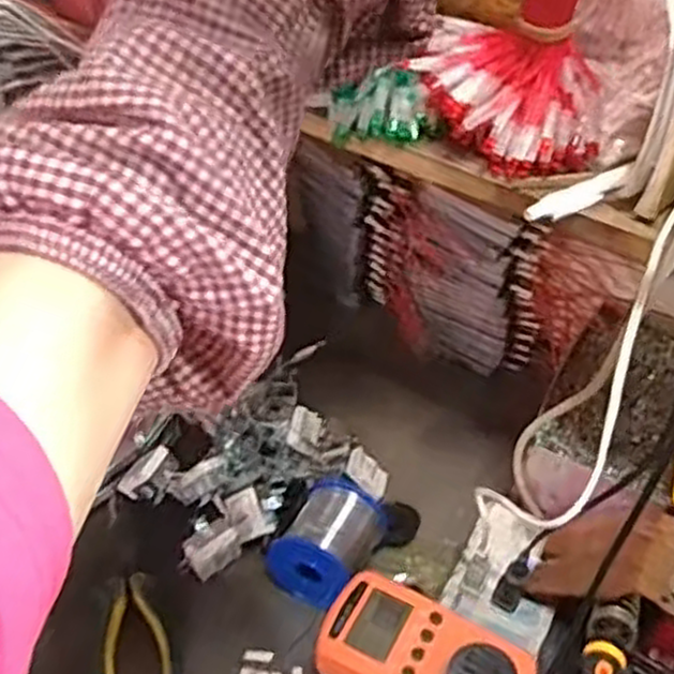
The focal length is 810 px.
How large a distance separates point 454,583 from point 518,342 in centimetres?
28.3

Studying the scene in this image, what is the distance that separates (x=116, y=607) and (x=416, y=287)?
38.6cm

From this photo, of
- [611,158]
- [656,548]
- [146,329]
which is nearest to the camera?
[146,329]

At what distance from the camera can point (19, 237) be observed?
0.751 feet

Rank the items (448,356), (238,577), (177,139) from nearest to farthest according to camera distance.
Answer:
(177,139) → (238,577) → (448,356)

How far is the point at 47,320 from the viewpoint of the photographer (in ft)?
0.74

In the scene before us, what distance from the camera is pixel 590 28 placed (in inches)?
17.85

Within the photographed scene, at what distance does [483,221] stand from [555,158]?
0.23 meters

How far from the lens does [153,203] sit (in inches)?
9.00

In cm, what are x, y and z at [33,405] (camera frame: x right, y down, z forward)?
(-8.0, 1.8, 21.8)

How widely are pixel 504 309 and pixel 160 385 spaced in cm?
48.1

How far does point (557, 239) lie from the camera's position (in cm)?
72.3

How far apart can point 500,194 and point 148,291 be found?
0.26 m

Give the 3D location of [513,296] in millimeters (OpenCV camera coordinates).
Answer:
(158, -36, 722)

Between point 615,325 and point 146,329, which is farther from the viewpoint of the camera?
point 615,325

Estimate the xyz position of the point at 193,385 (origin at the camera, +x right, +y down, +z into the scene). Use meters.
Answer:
(-0.052, 0.018, 0.299)

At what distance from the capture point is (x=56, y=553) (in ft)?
0.72

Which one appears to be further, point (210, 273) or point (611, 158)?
point (611, 158)

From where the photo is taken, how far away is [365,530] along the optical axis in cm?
59.0

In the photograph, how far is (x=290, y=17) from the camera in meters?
0.29

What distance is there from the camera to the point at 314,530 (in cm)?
57.2

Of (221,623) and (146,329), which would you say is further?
(221,623)

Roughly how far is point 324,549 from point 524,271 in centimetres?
29.9
